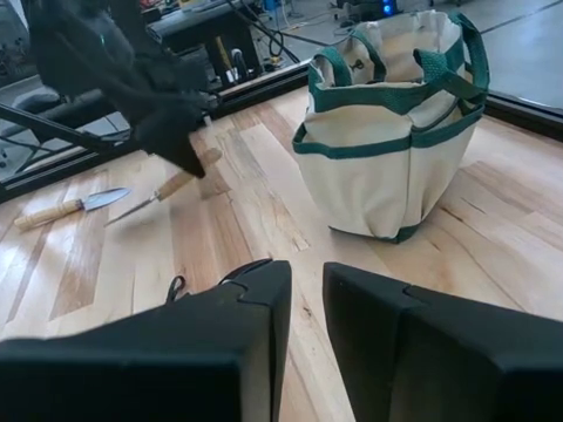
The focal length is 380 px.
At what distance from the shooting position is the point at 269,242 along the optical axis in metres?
0.378

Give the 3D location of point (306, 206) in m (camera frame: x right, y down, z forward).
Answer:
(0.027, -0.004, 0.411)

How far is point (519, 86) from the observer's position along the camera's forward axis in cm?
235.2

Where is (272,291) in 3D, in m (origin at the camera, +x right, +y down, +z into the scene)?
(-0.002, 0.016, 0.075)

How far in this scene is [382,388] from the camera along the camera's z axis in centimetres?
7.2

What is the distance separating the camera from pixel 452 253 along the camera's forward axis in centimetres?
30.4

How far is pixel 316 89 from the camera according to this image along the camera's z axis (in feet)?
0.875

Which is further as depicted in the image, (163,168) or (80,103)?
(80,103)

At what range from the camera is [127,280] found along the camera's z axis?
387mm

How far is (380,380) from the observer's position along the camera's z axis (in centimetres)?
7.3

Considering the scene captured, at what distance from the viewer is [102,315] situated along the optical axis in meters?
0.354

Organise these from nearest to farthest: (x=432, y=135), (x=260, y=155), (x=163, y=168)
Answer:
1. (x=432, y=135)
2. (x=260, y=155)
3. (x=163, y=168)

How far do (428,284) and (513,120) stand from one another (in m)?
0.263

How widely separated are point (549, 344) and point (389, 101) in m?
0.228

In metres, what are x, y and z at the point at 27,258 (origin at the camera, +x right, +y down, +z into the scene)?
(-0.332, 0.062, 0.482)

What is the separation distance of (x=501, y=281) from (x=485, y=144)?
197 mm

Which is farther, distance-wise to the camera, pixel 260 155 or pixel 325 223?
pixel 260 155

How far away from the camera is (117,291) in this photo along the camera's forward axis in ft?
1.235

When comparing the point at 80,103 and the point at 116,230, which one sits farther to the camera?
the point at 80,103

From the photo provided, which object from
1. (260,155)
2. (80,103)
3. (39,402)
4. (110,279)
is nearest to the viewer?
(39,402)

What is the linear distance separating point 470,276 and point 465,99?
12.9 centimetres

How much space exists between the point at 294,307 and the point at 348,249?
76 mm

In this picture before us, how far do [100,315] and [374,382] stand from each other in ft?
1.129
